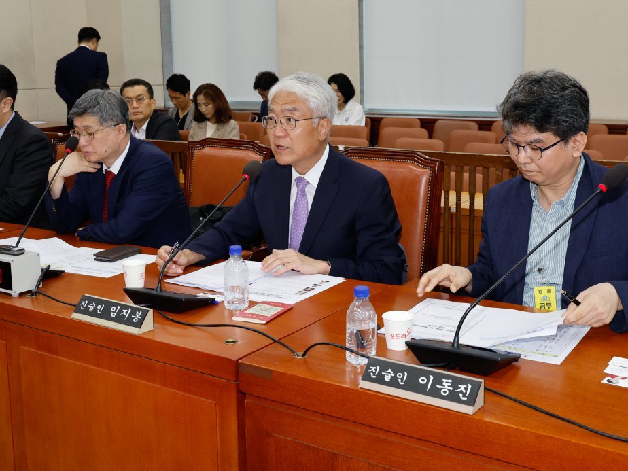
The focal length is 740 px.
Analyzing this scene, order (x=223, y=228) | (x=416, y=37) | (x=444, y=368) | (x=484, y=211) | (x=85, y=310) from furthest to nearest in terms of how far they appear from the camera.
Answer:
(x=416, y=37) → (x=223, y=228) → (x=484, y=211) → (x=85, y=310) → (x=444, y=368)

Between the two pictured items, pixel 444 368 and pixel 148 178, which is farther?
pixel 148 178

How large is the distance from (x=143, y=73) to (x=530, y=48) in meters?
4.96

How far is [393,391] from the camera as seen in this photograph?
1.29m

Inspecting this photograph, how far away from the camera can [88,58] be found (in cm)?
739

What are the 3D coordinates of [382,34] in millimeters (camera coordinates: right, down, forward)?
(756, -2210, 8139)

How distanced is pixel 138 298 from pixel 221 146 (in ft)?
4.56

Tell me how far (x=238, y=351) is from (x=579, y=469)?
2.25 feet

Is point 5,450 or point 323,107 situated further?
point 323,107

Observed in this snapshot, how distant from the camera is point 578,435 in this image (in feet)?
3.74

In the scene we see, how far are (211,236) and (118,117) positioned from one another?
2.30 feet

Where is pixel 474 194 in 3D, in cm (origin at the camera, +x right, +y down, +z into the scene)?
(70, -18, 327)

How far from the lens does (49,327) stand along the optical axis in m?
1.78

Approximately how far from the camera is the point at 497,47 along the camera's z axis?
7.50 meters

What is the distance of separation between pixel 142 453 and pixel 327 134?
1.17 metres

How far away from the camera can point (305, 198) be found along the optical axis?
7.82 feet

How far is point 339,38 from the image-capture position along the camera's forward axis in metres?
8.24

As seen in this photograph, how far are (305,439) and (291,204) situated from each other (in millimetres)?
1116

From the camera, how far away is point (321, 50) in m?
8.35

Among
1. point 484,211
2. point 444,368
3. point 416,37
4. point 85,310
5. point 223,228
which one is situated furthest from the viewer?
point 416,37

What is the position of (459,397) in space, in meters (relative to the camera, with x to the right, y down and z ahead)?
(0.24, 0.27, 1.23)

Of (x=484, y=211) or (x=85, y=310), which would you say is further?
(x=484, y=211)

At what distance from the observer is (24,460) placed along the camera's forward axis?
191 cm
